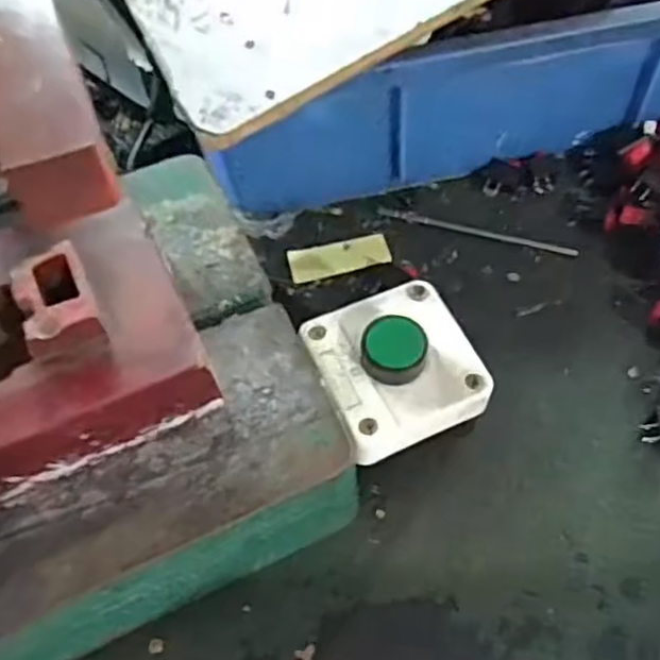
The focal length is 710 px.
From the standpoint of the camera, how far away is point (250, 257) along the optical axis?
1.106 ft

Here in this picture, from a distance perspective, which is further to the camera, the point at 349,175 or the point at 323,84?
the point at 349,175

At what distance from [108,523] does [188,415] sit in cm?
5.0

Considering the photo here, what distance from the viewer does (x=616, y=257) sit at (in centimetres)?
39.7

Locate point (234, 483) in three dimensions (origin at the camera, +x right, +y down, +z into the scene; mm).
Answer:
(-37, 60, 276)

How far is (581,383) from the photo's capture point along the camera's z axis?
14.23 inches

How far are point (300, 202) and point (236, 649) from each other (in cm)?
25.0

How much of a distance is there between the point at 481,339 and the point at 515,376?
0.091ft

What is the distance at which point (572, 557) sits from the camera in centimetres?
31.4

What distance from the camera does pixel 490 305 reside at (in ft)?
1.283

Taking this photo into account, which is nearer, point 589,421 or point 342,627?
point 342,627

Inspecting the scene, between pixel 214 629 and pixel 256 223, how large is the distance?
0.222 metres

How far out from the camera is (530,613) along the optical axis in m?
0.302

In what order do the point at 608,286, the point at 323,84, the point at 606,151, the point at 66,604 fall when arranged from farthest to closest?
the point at 606,151, the point at 608,286, the point at 323,84, the point at 66,604

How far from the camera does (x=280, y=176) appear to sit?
413 millimetres

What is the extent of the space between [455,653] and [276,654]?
0.077 meters

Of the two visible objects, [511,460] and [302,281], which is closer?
[511,460]

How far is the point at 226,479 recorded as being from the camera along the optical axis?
27.7 centimetres

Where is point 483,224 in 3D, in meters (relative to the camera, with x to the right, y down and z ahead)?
(0.091, -0.062, 0.422)

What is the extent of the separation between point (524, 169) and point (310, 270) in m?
0.142

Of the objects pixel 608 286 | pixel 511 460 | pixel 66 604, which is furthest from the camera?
pixel 608 286

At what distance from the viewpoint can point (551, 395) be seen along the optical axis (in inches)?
14.10

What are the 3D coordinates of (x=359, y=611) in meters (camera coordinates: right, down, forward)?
(0.013, 0.125, 0.307)
